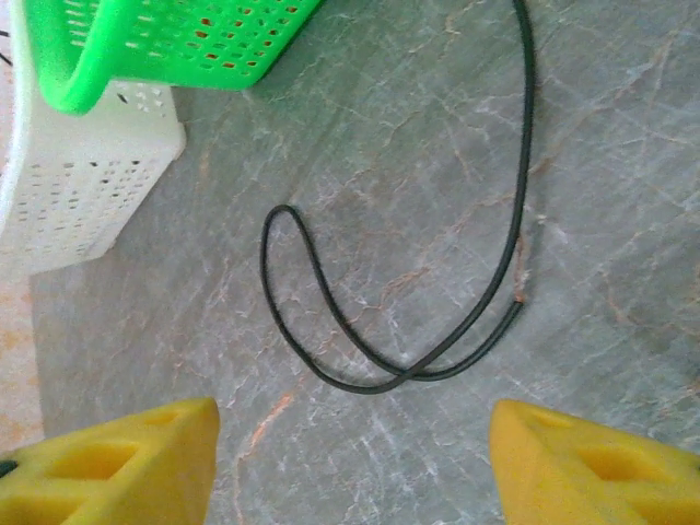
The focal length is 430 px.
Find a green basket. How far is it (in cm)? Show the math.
Position in the image: (214, 44)
Endpoints: (33, 56), (277, 56)
Span in the image = 277 - 33 = 244 px
True span: about 11.9 cm
Depth = focal length * true span / span in the image = 430 * 11.9 / 244 = 21.0 cm
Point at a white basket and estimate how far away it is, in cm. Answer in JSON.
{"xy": [79, 174], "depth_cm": 26.2}
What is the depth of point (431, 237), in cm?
17.1
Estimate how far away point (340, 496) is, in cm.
20.5
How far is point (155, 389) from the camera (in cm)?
34.5
